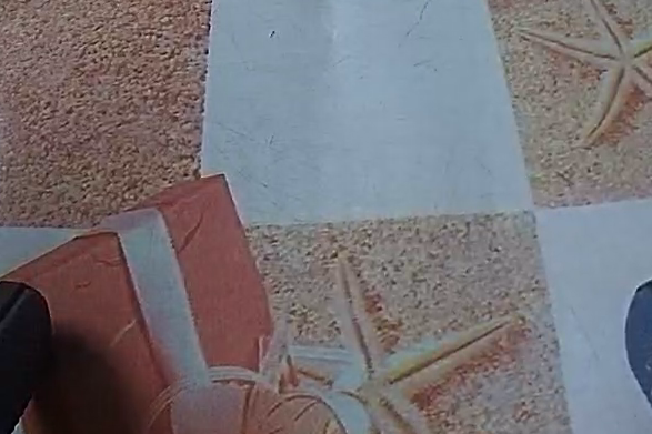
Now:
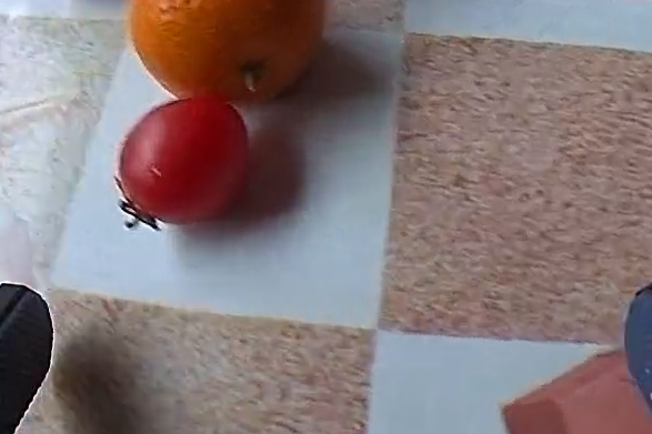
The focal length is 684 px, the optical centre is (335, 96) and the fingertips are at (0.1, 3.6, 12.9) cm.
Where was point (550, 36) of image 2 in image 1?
out of view
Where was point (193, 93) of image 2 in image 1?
out of view
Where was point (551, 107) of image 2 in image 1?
[76, 33]
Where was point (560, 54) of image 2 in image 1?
out of view
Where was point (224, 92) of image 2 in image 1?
out of view
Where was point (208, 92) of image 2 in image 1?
out of view
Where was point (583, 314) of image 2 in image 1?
[67, 203]
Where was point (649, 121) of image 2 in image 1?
[166, 32]
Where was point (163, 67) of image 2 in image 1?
out of view
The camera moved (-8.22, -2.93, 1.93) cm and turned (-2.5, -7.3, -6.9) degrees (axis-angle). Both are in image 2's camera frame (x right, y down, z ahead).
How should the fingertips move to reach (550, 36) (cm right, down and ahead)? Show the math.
In image 1: out of view, so can't triangulate
Depth ≈ 14.7 cm
Right of the camera ≈ 4.8 cm
Down from the camera ≈ -1.3 cm
Offset = (right, down, depth) - fingertips = (4.8, -1.3, 14.7) - (0.1, 3.6, 12.9) = (4.7, -4.9, 1.8) cm
Between the fingers? no
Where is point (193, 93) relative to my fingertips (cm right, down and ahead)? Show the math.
In image 1: out of view, so can't triangulate
Depth ≈ 12.3 cm
Right of the camera = (x - centre x) * depth / focal length = (193 - 335) * 12.3 / 684 = -2.6 cm
Down from the camera = (y - centre y) * depth / focal length = (93 - 96) * 12.3 / 684 = -0.1 cm
Offset = (right, down, depth) - fingertips = (-2.6, -0.1, 12.3) - (0.1, 3.6, 12.9) = (-2.7, -3.7, -0.6) cm
Between the fingers? no
